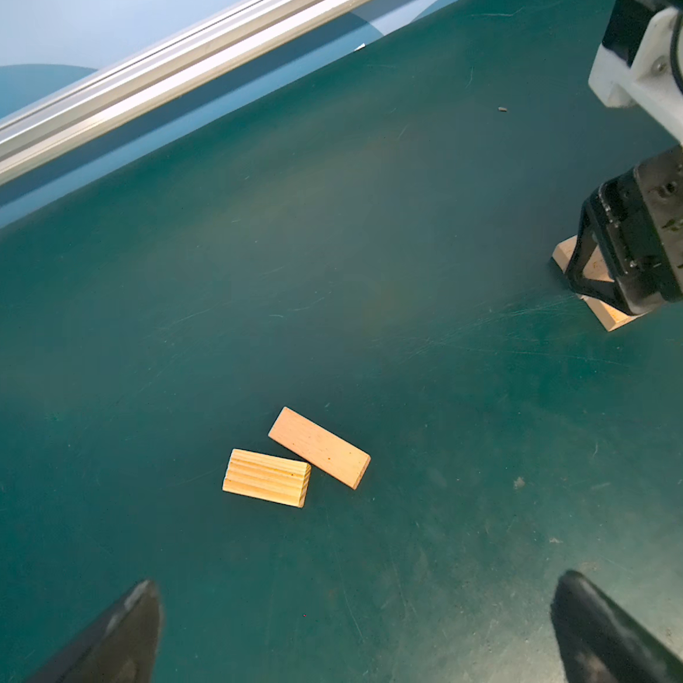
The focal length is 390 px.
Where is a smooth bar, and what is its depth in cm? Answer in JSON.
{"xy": [319, 447], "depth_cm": 28.8}
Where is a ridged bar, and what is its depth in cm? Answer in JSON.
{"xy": [267, 477], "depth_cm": 28.8}
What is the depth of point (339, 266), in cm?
35.6
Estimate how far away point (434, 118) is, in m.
0.40
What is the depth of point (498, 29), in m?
0.43
